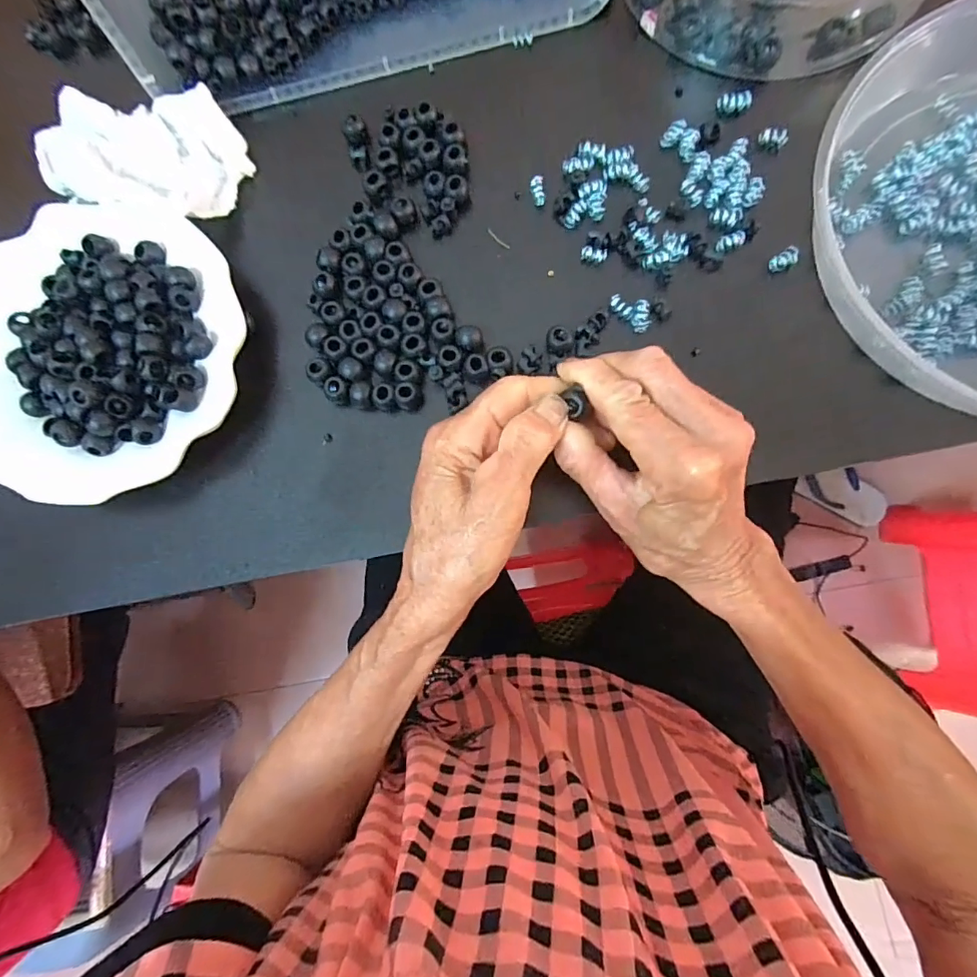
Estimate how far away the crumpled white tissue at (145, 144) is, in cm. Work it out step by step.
Edges: (34, 151), (248, 151)
Real size ~ 13.5 cm
Size in pixels = 248 - 34 = 214 px
Focal length ~ 500 px
Distance from the camera = focal length * real size / size in pixels = 500 * 13.5 / 214 = 31.5 cm
